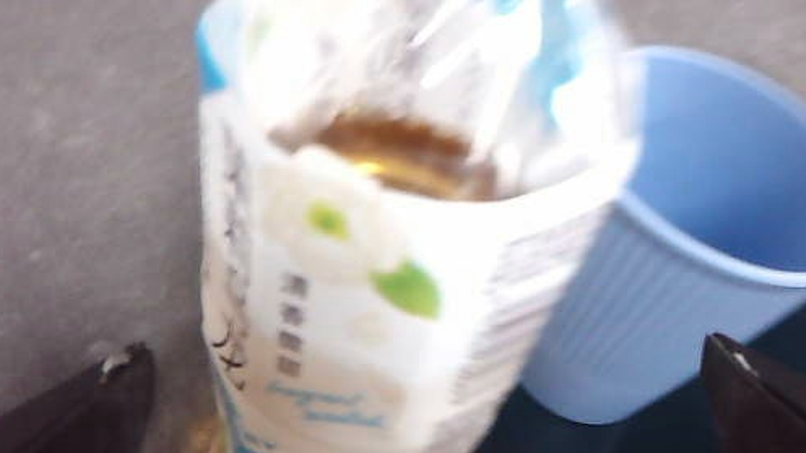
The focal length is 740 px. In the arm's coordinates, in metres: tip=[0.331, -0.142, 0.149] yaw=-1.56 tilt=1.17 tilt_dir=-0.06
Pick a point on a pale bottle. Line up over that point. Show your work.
Pale bottle: at (389, 330)
Where the gripper would land: (437, 359)
Gap right in the picture ≈ -0.010 m
Gap up in the picture ≈ -0.006 m, after correcting for the viewing angle (in raw pixels, the point is above the landing spot)
Picture right, in the arm's axes = (cos(yaw), sin(yaw)) = (cos(-1.56), sin(-1.56)) = (0.011, -1.000)
Picture up, in the arm's axes = (-sin(yaw), cos(yaw)) = (1.000, 0.011)
Move = gap right · picture right + gap up · picture up = -0.010 · (0.011, -1.000) + (-0.006) · (1.000, 0.011) = (-0.006, 0.010) m
Target = tip + move = (0.331, -0.142) + (-0.006, 0.010) = (0.325, -0.132) m
Length of the move = √((-0.006)² + 0.010²) = 0.012 m
Lined up before moving (within 0.02 m)? 0.012 < 0.02, so yes
